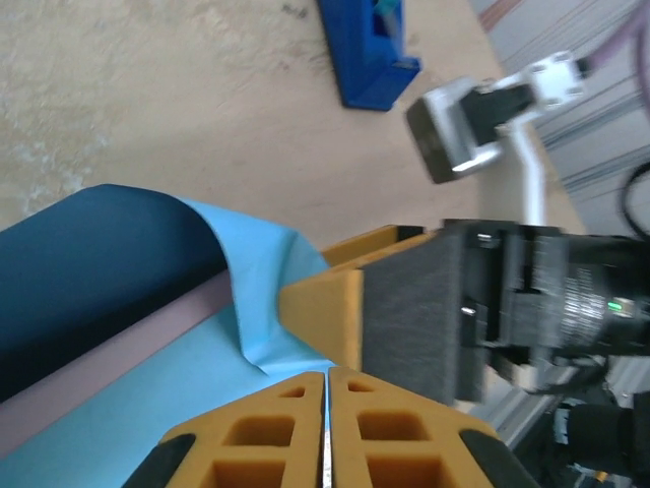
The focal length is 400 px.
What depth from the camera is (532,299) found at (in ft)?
0.45

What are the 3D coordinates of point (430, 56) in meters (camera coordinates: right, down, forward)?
(0.137, -0.233, 0.495)

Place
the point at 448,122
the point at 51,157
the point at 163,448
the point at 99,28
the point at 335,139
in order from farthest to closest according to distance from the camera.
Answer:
1. the point at 335,139
2. the point at 99,28
3. the point at 51,157
4. the point at 448,122
5. the point at 163,448

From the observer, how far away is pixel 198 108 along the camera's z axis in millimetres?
324

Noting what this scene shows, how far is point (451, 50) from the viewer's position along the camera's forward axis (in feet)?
1.71

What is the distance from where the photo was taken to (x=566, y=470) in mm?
408

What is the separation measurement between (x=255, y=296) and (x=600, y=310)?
136 millimetres

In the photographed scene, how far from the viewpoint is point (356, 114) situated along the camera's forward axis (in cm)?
40.8

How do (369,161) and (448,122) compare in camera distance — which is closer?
(448,122)

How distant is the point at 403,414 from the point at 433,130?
5.26 inches

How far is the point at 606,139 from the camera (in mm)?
569

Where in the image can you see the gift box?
(123, 350)

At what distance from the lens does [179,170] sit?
30.3 centimetres

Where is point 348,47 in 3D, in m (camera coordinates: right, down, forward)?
(0.027, -0.189, 0.384)

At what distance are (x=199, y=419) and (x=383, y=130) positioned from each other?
391mm

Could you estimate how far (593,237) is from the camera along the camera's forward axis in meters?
0.18

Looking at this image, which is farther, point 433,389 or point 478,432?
point 433,389

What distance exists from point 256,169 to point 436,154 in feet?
0.63
